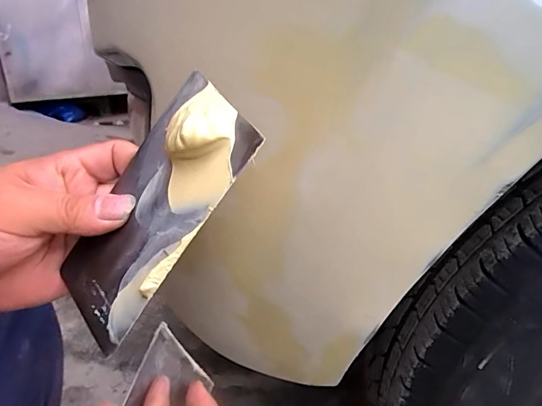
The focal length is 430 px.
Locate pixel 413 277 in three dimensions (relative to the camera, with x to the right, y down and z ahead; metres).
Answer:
(0.089, 0.047, 0.266)

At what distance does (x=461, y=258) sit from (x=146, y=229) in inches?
9.51

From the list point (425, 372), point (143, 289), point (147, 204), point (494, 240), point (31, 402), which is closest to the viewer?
point (143, 289)

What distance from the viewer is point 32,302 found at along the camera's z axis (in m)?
0.242

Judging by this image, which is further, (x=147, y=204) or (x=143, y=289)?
(x=147, y=204)

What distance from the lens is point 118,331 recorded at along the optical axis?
0.201m

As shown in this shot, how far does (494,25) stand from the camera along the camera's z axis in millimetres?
221

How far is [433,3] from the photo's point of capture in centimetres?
22.6

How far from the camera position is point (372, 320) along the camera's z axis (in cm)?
29.0

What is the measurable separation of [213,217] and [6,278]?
132 millimetres

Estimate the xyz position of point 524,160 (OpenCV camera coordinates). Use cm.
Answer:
(13.6, -2.3, 22.8)

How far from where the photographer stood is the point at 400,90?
0.247 m

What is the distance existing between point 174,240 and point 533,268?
0.246 metres

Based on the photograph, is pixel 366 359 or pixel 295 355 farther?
pixel 366 359

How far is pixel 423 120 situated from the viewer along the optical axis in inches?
9.77

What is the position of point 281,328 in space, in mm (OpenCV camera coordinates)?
(9, 99, 337)

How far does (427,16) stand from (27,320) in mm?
378

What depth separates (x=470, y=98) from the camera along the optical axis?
0.769ft

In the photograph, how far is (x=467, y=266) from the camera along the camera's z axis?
32.2cm

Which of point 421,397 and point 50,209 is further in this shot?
point 421,397

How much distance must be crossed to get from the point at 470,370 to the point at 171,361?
223 millimetres

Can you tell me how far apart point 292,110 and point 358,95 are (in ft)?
0.134

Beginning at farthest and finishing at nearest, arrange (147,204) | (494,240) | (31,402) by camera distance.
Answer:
(31,402), (494,240), (147,204)
